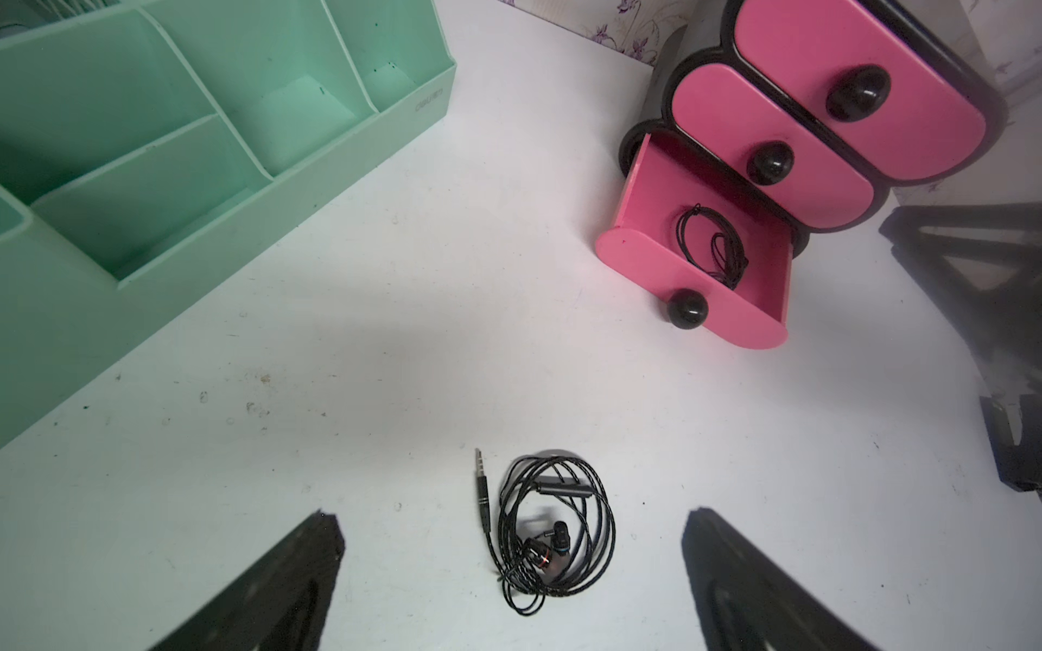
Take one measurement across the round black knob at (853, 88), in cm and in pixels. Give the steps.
Real span ≈ 2.8 cm
Edge pixels: (842, 77), (875, 110)
Span in the image = √((875 − 842)² + (110 − 77)²) = 47 px
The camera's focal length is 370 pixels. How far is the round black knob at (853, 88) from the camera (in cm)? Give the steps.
Depth = focal length × real span / span in the image = 370 × 2.8 / 47 = 22.0 cm
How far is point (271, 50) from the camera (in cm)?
20.9
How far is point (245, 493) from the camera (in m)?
0.180
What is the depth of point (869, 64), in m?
0.222
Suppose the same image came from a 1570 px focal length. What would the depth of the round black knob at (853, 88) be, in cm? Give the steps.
Depth = focal length × real span / span in the image = 1570 × 2.8 / 47 = 93.5 cm
